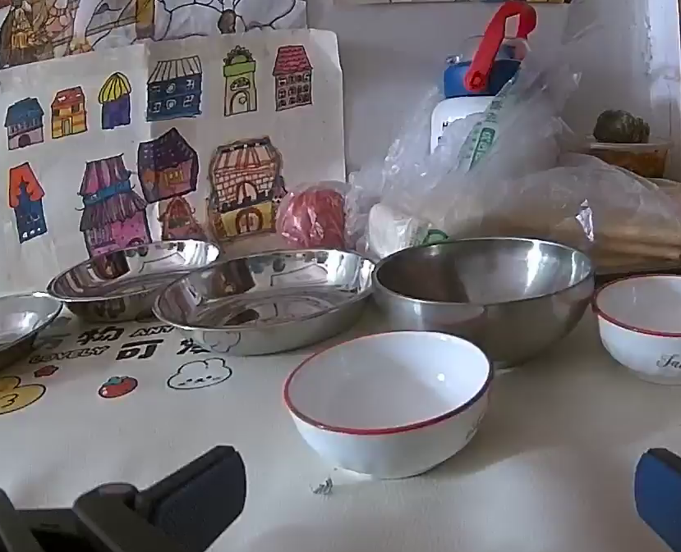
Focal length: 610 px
I want to know how far pixel 667,64 is from the camera. Round it. Tell me briefly.
It's 57cm away.
Which has the larger distance to the camera, pixel 429,490 or pixel 146,61? Tell me briefly.
Pixel 146,61 is the farther one.
What's the depth to pixel 536,84? Round it. Tell me briefly.
Roughly 42cm from the viewpoint.
Relative to the camera, is pixel 125,3 farther off than pixel 518,303? Reply YES or NO.
YES
For the log: distance between pixel 429,490 and pixel 146,61? Round it. Tell me briefly.
approx 51cm
Give me the depth of pixel 39,330. Round it. Tell me briefly.
It's roughly 41cm from the lens.
need distance pixel 667,64 to pixel 536,84
Round it. Tell me briefly.
Close to 27cm.
